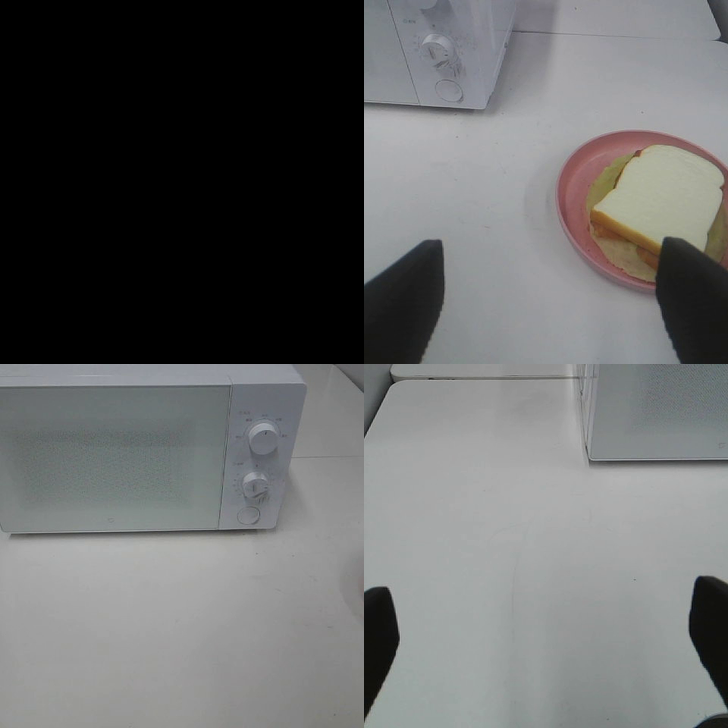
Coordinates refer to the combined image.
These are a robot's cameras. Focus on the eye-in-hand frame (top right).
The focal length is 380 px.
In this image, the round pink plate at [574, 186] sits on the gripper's right.
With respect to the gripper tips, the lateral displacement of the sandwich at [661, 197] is 12 centimetres to the right.
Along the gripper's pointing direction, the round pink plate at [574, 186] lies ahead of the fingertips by 31 centimetres.
